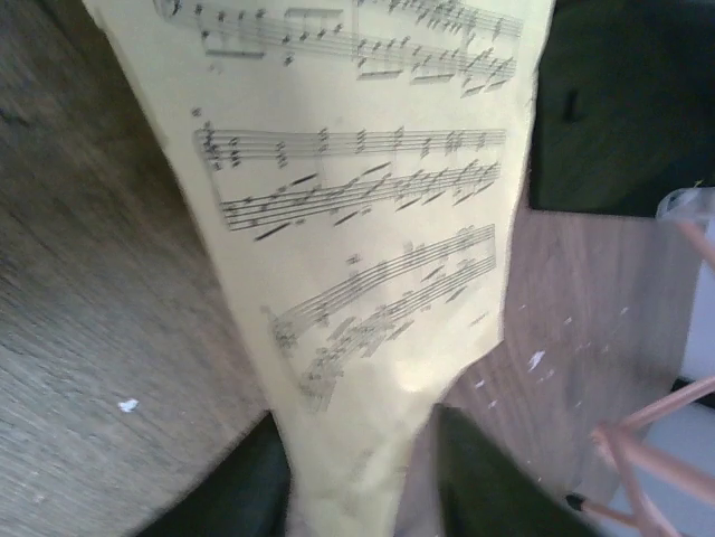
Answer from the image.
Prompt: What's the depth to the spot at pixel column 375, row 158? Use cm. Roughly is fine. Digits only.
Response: 16

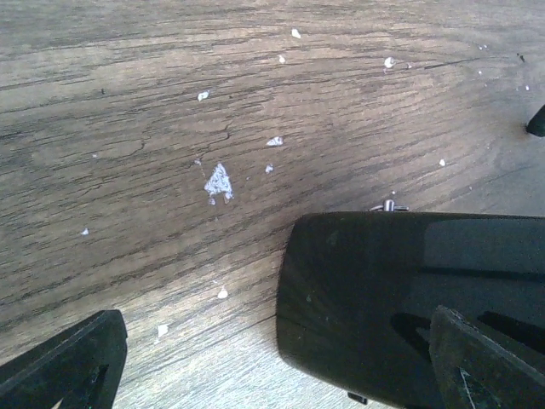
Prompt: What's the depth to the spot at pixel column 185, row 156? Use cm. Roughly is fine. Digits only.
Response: 17

